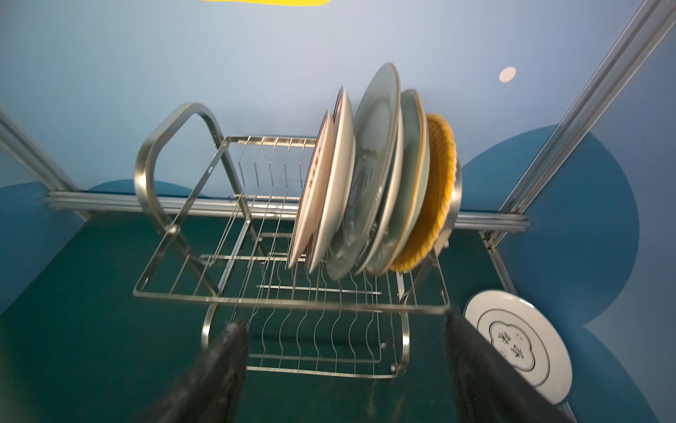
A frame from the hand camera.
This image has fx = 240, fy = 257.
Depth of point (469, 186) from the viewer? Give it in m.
about 0.604 metres
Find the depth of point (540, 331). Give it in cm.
about 50.0 centimetres
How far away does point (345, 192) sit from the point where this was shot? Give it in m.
about 0.211 metres
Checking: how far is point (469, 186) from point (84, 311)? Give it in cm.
about 93.8 centimetres
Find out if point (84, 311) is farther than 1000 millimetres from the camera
nope
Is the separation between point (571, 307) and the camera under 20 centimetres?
nope
